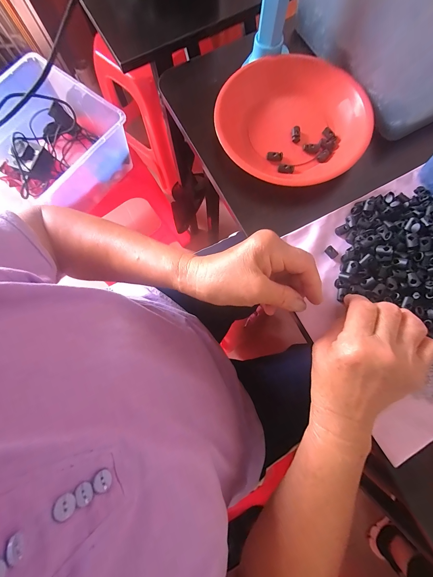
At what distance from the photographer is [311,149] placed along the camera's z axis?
1.066ft

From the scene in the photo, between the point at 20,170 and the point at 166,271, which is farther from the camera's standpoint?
the point at 20,170

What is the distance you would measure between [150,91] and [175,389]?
944 mm

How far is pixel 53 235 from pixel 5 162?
1.774 ft

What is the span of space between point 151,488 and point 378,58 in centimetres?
48.8

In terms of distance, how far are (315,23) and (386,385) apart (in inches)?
18.33

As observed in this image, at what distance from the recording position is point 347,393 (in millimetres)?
215

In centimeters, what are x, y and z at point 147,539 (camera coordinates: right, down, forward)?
(-4.5, 16.3, 16.0)

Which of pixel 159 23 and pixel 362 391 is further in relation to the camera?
pixel 159 23

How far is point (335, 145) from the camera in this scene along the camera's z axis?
0.323 meters

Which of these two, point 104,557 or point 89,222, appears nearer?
point 104,557

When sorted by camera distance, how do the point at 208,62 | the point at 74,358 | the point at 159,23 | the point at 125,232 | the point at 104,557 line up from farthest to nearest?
the point at 159,23 → the point at 208,62 → the point at 125,232 → the point at 74,358 → the point at 104,557

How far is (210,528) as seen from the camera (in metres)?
0.196

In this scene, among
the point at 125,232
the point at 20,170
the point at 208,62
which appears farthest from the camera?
the point at 20,170

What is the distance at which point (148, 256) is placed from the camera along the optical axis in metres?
0.262

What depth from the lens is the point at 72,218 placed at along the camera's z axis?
0.966 feet

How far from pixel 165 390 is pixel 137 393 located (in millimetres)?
32

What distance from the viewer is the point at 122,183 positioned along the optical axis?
66.2 cm

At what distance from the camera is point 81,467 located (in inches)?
6.21

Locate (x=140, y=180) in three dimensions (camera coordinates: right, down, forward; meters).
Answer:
(-0.216, -0.309, 0.703)

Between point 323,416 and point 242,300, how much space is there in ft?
0.431

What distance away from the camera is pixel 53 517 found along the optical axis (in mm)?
139

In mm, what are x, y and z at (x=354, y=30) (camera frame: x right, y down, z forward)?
(169, -315, 301)
